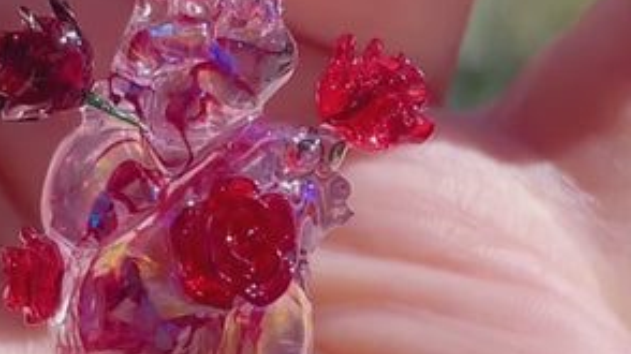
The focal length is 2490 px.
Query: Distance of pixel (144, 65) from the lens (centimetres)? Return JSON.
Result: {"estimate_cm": 19.9}
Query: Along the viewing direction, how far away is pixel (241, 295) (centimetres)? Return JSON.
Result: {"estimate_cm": 19.0}
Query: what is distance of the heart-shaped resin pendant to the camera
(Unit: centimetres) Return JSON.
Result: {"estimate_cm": 19.2}
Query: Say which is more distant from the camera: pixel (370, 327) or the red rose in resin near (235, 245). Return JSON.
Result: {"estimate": "pixel (370, 327)"}
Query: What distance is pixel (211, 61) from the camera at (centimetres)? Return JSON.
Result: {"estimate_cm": 19.8}
